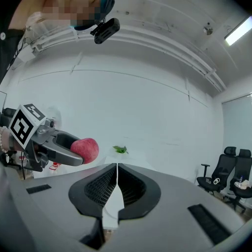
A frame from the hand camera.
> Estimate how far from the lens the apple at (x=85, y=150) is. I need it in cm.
16.2 cm
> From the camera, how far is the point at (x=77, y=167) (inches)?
37.0 in
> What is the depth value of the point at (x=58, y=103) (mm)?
972 mm
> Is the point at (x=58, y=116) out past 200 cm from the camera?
No
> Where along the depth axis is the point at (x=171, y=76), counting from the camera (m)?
1.274 m
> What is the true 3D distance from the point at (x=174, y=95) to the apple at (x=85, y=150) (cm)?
160.2 cm
